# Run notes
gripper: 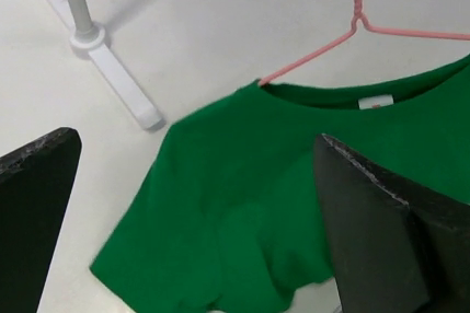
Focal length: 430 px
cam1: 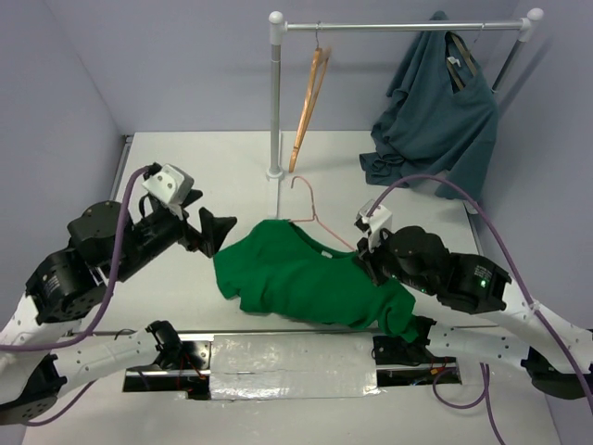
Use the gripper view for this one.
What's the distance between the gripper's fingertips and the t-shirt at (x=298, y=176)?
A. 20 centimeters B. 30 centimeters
B
